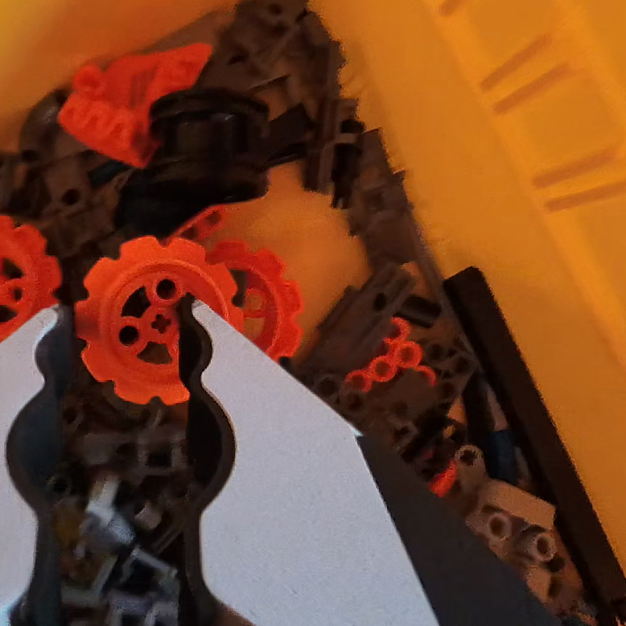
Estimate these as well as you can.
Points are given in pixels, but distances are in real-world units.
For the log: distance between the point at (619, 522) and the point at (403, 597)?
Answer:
I'd say 14cm.
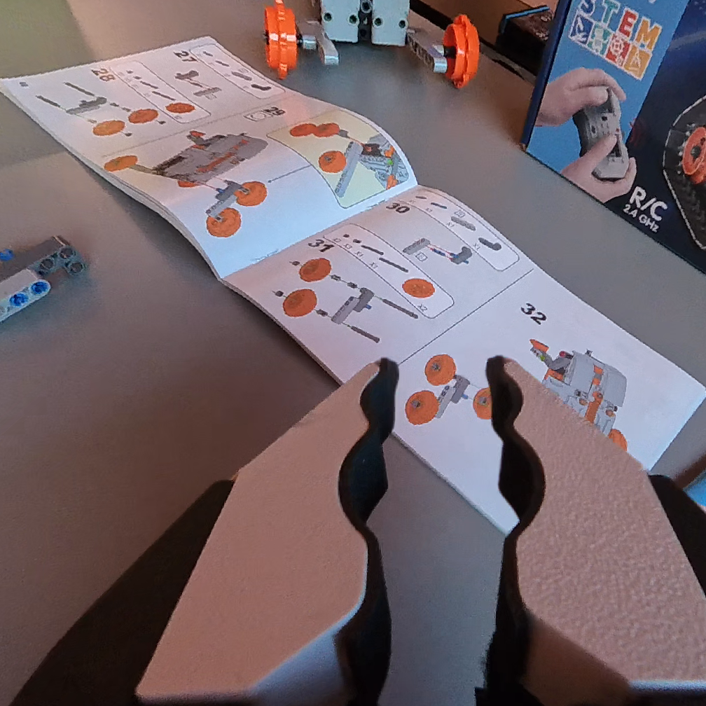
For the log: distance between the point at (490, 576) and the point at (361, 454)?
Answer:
I'd say 10cm.
